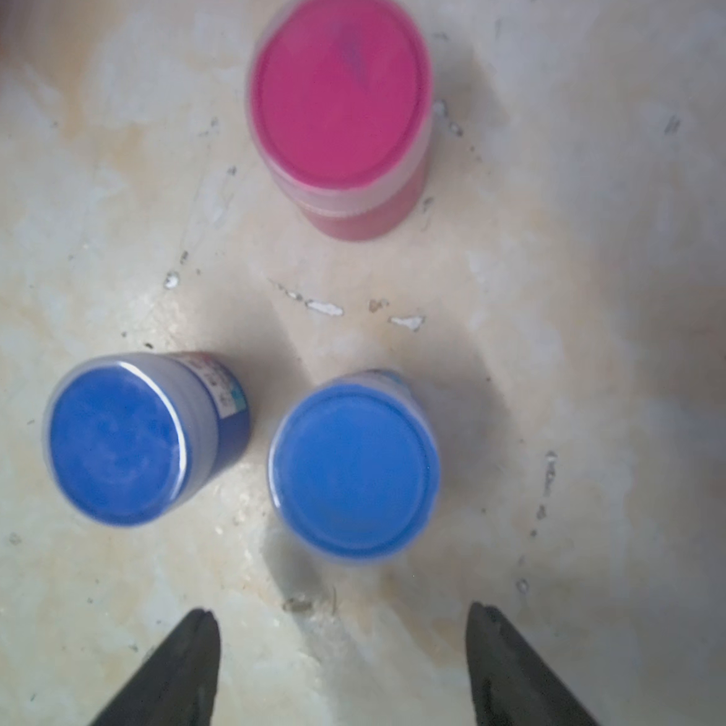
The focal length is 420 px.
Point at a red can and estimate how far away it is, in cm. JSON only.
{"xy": [337, 98], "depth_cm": 7.1}
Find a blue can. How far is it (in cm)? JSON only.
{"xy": [354, 453], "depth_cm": 7.6}
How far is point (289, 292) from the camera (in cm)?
10.8
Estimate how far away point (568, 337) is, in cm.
9.9
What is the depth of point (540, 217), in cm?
9.8
